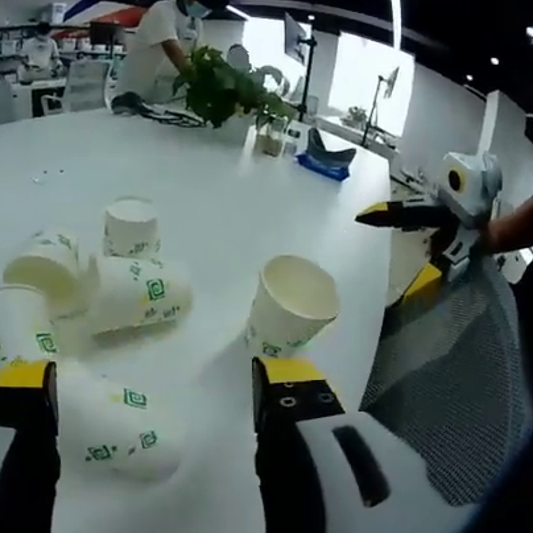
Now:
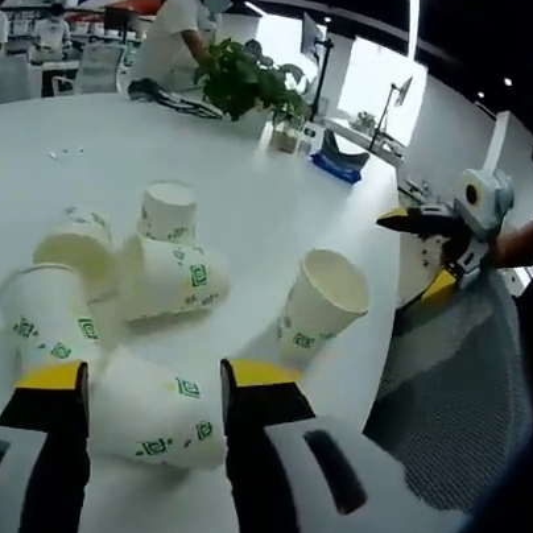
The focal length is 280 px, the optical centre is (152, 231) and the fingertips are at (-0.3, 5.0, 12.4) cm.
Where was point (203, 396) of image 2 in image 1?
[150, 406]
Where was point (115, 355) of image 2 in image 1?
[64, 368]
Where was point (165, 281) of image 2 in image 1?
[122, 296]
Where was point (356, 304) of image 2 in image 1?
[323, 310]
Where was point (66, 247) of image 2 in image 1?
[31, 268]
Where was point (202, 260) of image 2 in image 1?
[160, 274]
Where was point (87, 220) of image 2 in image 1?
[53, 242]
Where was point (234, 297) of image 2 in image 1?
[198, 308]
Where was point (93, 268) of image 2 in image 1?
[58, 287]
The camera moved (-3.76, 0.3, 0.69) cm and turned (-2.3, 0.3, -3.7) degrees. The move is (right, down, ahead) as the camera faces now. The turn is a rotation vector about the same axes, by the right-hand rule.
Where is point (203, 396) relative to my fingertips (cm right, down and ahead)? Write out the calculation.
In image 1: (150, 406)
Lens distortion: too large to triangulate
Depth by eye ≈ 13.8 cm
Right of the camera ≈ 2.9 cm
Down from the camera ≈ 9.4 cm
Offset = (right, down, depth) - fingertips = (2.9, 9.4, 13.8) - (-0.3, 5.0, 12.4) = (3.2, 4.4, 1.4) cm
Between the fingers? no
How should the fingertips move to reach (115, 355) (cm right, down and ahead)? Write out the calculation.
In image 1: (64, 368)
Lens distortion: too large to triangulate
Depth by eye ≈ 14.7 cm
Right of the camera ≈ -2.1 cm
Down from the camera ≈ 7.0 cm
Offset = (right, down, depth) - fingertips = (-2.1, 7.0, 14.7) - (-0.3, 5.0, 12.4) = (-1.8, 2.0, 2.3) cm
Between the fingers? no
